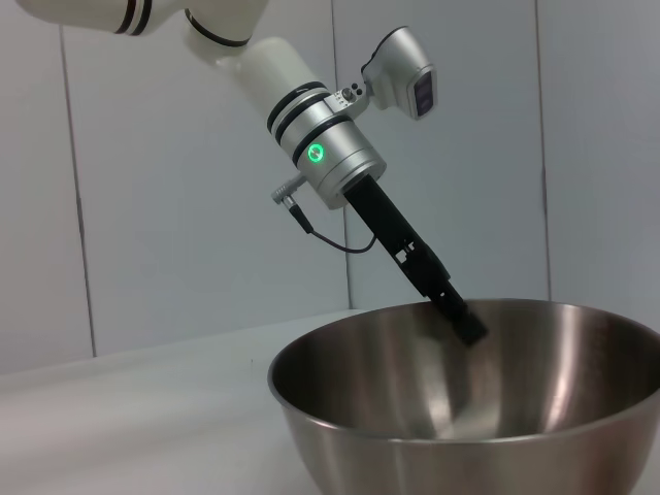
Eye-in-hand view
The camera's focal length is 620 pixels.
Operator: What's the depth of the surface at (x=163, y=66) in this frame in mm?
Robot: 861 millimetres.
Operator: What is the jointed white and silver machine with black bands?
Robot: A robotic arm
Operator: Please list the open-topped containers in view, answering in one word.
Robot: Bowl
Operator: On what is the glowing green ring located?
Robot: The glowing green ring is on the silver section of the robotic arm.
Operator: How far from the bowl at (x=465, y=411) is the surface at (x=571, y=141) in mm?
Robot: 359 millimetres.
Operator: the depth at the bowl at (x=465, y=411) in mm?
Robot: 445 millimetres.
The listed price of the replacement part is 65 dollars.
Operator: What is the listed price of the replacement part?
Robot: The listed price of the replacement part is 65 dollars.
